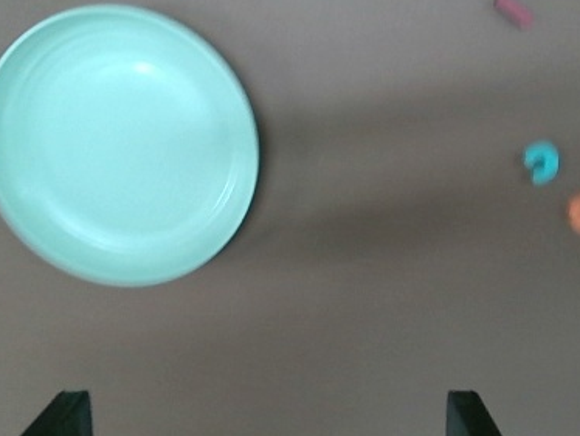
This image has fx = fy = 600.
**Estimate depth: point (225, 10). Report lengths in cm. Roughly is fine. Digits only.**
40

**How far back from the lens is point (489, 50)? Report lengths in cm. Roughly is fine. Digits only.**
40

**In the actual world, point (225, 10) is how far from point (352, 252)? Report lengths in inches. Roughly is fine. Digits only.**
8

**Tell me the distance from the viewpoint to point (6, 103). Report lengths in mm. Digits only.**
420

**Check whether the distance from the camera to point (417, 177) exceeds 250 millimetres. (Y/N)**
Y

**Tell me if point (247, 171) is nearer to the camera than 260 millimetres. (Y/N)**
N

